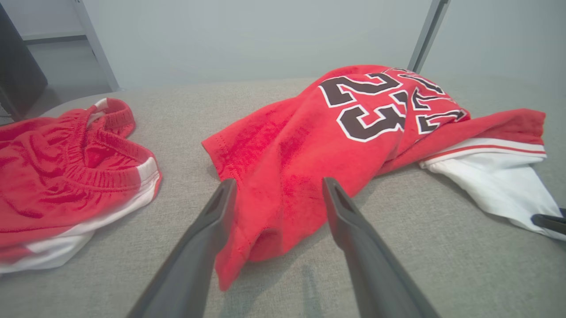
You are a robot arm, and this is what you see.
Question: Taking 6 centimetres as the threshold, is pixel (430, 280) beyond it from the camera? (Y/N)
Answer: Y

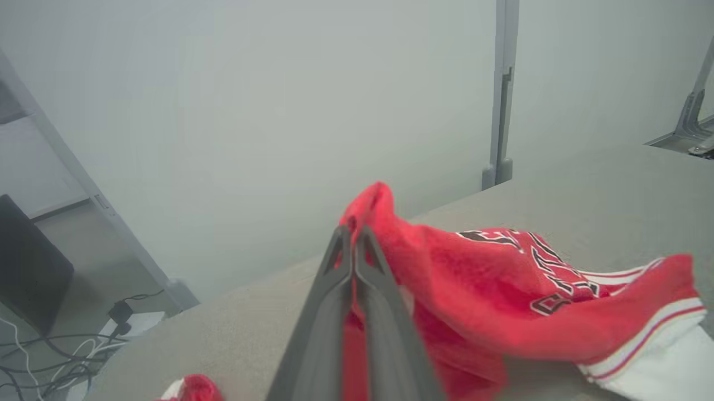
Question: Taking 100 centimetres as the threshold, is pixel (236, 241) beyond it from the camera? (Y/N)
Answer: N

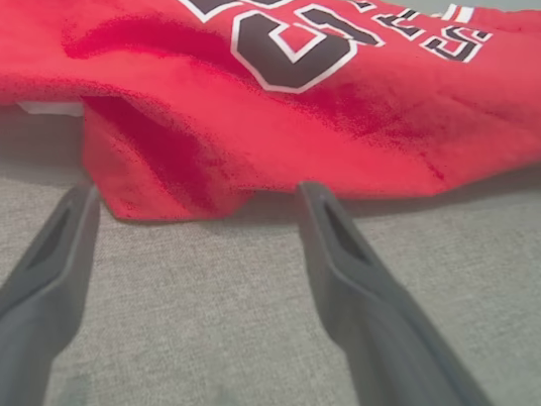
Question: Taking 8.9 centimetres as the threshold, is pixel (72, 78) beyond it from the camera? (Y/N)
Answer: Y

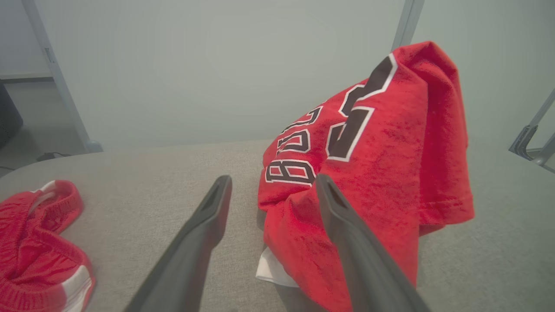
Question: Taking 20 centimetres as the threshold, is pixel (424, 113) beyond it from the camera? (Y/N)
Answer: N

